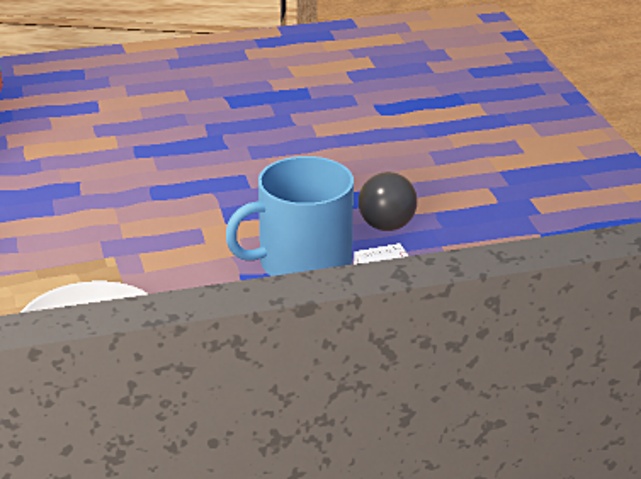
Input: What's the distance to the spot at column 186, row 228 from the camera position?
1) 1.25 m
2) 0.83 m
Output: 1)
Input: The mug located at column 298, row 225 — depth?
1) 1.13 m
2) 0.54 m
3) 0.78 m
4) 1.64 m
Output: 1)
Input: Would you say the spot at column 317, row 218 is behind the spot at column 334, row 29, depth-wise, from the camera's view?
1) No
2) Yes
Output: 1)
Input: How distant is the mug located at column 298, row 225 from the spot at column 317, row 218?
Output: 0.02 m
